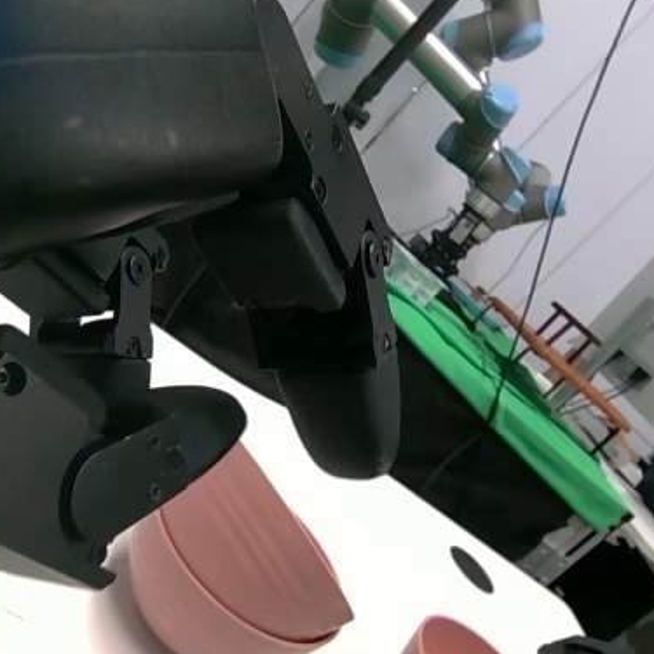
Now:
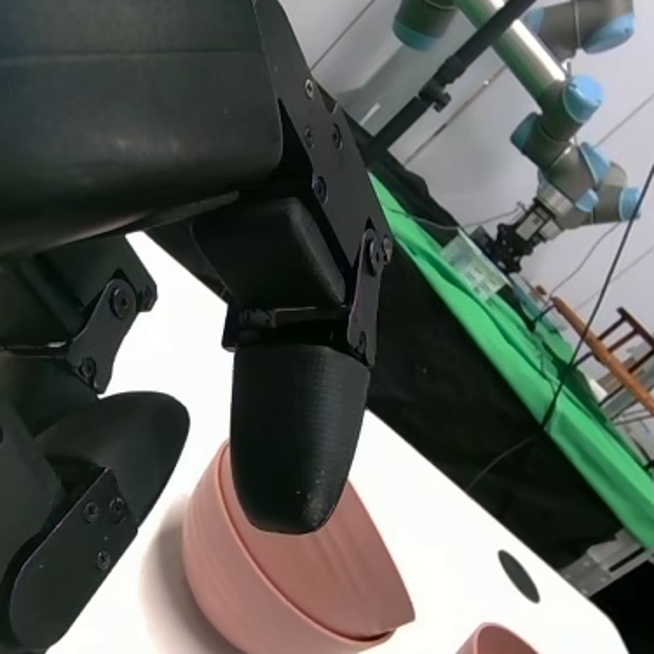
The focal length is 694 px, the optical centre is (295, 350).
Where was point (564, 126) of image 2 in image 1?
[484, 133]
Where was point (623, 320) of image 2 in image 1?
[558, 313]
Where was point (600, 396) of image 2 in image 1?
[546, 388]
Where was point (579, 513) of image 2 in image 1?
[531, 503]
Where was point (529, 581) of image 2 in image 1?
[482, 573]
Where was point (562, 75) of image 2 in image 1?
[478, 85]
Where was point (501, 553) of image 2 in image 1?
[453, 549]
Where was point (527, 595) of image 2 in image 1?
[481, 587]
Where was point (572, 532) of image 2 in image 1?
[526, 522]
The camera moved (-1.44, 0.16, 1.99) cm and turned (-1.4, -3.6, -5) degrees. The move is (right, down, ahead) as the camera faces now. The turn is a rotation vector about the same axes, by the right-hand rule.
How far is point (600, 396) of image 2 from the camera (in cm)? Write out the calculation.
Same point in image 1: (546, 388)
Lens distortion: small
Without the rotation = (546, 388) rotated by (1.4, 3.6, 5) degrees = (592, 396)
Parallax in x = 592 - 600 = -8 px, too small to triangulate
Estimated depth ≈ 152.0 cm
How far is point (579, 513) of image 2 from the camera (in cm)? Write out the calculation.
Same point in image 1: (531, 503)
Lens distortion: small
Without the rotation = (531, 503) rotated by (1.4, 3.6, 5) degrees = (565, 511)
Parallax in x = 565 - 579 = -14 px
Pixels from centre = 565 - 295 = 270 px
Depth = (focal length × move right - pixels from centre × move ahead) / parallax = (694 × (-1.44) - 270 × 1.99) / (-14) = (-999.36 - 537.3) / (-14) = -1536.66 / (-14) = 109.8 cm
